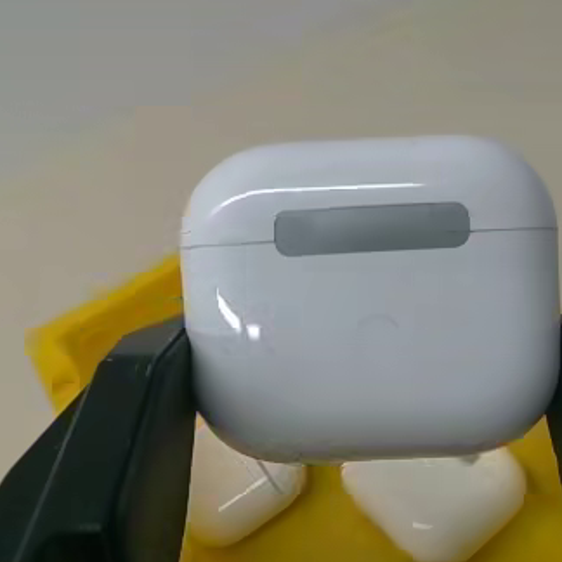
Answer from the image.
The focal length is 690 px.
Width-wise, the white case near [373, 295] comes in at 1.9 inches.
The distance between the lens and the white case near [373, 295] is 3.4 inches.
